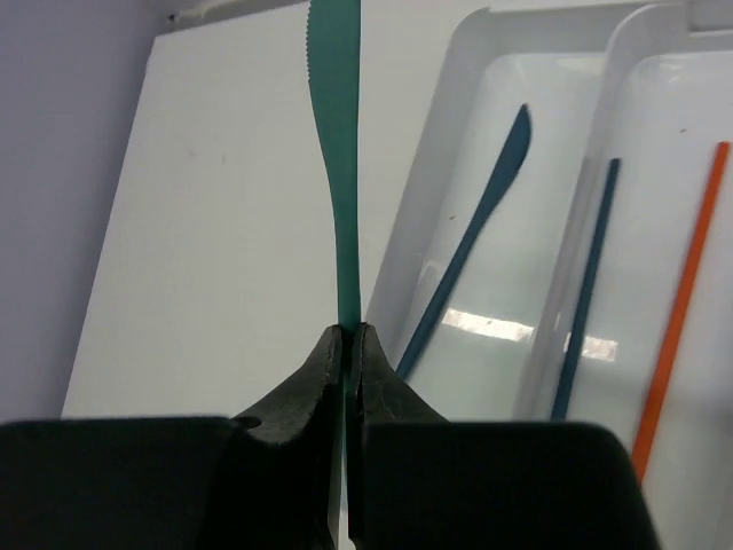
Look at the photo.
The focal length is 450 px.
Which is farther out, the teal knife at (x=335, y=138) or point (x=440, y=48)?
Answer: Point (x=440, y=48), it's more distant.
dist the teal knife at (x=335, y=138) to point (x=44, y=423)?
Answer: Close to 10.7cm.
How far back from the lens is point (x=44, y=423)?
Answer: Roughly 3.5cm from the viewpoint.
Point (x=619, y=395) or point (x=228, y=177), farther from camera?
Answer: Point (x=228, y=177) is the more distant one.
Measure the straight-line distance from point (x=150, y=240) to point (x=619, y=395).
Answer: 42.7cm
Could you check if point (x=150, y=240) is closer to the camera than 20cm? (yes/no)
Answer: no
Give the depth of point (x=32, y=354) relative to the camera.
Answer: It's roughly 48.4cm from the lens.
